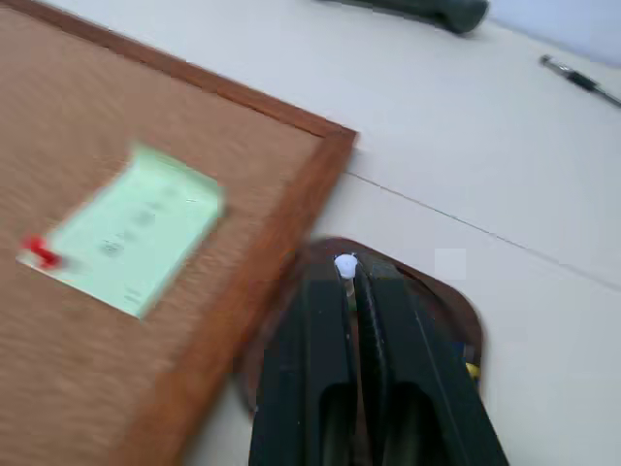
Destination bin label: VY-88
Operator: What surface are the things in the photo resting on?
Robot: A white tabletop
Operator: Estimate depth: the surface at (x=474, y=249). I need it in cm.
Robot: 21.1 centimeters
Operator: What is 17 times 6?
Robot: It's 102
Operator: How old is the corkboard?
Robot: I can't tell the corkboard's age from a photo.
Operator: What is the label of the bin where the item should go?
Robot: The destination bin label is VY-88.
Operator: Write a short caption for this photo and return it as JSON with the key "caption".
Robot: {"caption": "A dark gripper beside a corkboard with a pale green note pinned to it"}
